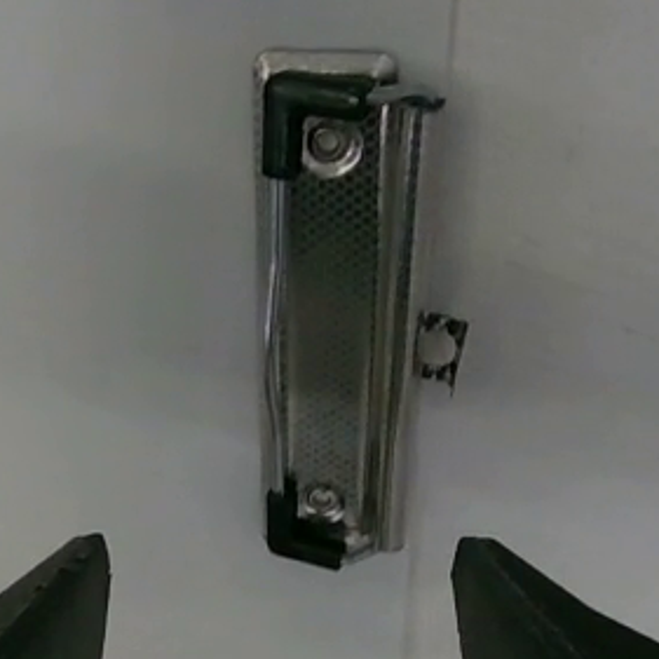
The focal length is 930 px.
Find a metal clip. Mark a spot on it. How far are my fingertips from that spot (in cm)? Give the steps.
Where the fingertips would meet: pixel (278, 562), depth ≈ 14.9 cm
Metal clip: pixel (338, 123), depth ≈ 14.0 cm
Forward = object depth − fingertip depth = 14.0 − 14.9 = -0.9 cm
Right of the fingertips ≈ 0.9 cm
Down from the fingertips ≈ -6.8 cm
Total distance = √(forward² + right² + down²) = √((-0.9)² + 0.9² + (-6.8)²) = 6.9 cm
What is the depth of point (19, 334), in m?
0.170
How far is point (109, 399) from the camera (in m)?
0.178
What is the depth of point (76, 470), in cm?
18.8
